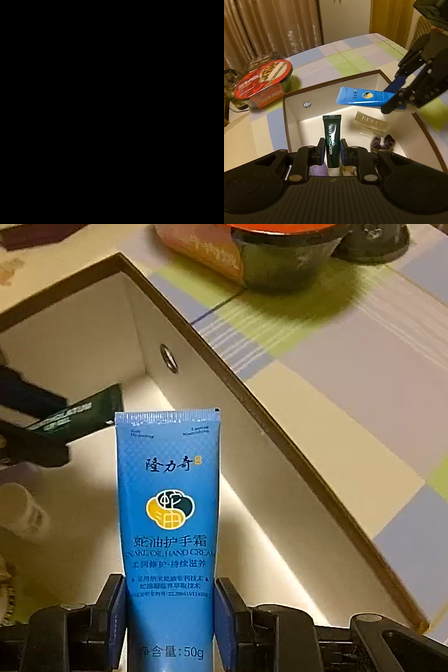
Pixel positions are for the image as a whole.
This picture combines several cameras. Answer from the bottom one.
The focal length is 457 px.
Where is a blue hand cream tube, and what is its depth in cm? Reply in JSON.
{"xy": [168, 520], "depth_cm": 15.0}
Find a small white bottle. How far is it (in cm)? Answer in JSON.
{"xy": [20, 508], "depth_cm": 25.7}
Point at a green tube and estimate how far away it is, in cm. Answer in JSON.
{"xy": [75, 418], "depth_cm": 21.5}
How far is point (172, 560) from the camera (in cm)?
14.3
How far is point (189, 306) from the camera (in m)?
0.361
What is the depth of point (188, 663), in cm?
13.0
